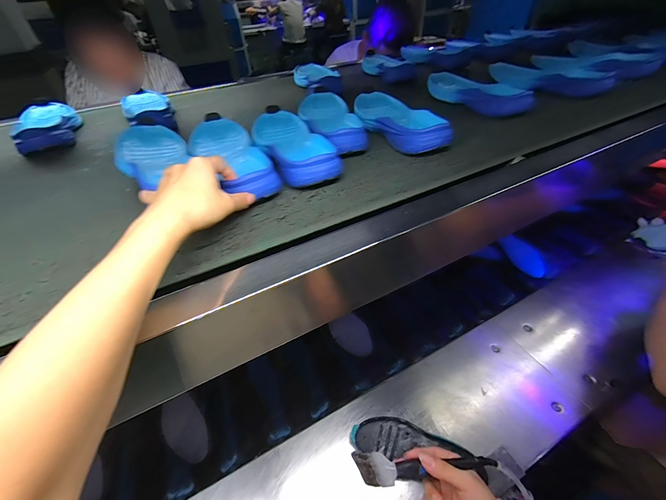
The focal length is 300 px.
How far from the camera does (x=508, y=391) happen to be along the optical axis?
1.922 ft

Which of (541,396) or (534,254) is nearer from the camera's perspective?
(541,396)

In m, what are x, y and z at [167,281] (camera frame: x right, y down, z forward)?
(-0.159, 0.031, 0.284)

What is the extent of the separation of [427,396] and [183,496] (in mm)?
465

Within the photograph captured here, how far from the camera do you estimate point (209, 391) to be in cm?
59.0

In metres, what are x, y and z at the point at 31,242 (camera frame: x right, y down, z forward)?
(-0.348, -0.008, 0.342)

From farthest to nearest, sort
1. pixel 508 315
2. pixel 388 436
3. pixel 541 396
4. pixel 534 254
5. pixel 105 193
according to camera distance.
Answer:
pixel 534 254 > pixel 508 315 > pixel 541 396 > pixel 388 436 > pixel 105 193

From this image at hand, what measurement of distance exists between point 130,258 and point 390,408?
0.527m

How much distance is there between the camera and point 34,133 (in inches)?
19.53

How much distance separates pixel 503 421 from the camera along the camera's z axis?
0.549m

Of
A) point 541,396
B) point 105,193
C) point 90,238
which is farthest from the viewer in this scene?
point 541,396

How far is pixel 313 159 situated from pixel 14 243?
362mm

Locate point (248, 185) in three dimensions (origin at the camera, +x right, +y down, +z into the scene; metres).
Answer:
(-0.101, -0.077, 0.352)

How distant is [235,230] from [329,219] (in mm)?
110

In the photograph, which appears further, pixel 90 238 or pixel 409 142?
pixel 409 142

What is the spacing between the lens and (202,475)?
526 mm

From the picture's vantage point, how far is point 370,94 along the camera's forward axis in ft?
1.965

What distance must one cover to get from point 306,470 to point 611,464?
733 millimetres

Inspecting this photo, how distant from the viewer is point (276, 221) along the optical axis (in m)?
0.347

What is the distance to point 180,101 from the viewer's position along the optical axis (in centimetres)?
71.8

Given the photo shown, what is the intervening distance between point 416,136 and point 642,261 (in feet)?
3.043

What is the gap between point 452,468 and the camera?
342mm

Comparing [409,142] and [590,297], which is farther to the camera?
[590,297]
